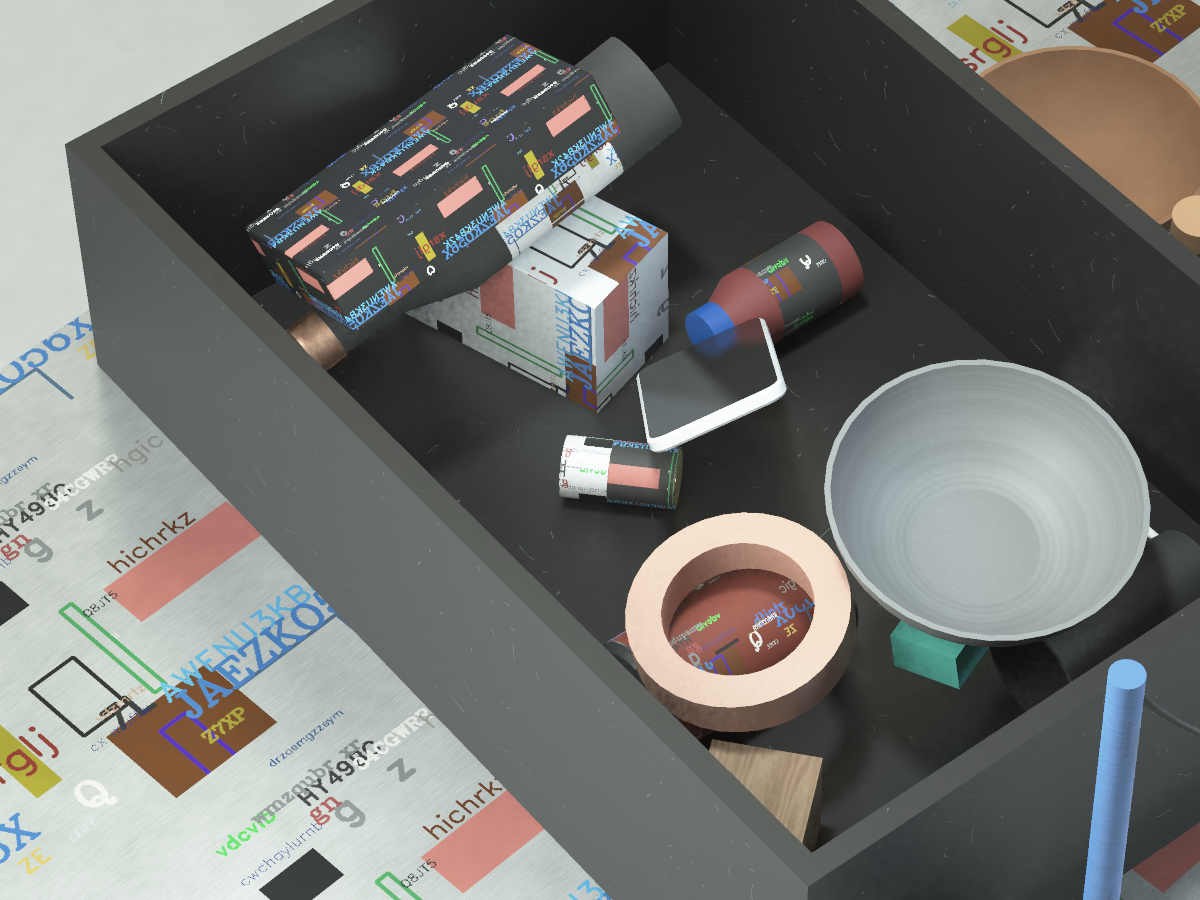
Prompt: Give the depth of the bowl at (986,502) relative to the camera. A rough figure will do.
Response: 2.3 m

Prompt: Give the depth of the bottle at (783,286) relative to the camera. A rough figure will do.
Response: 2.4 m

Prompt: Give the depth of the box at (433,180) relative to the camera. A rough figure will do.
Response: 2.3 m

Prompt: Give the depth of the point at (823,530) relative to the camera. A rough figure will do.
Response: 2.4 m

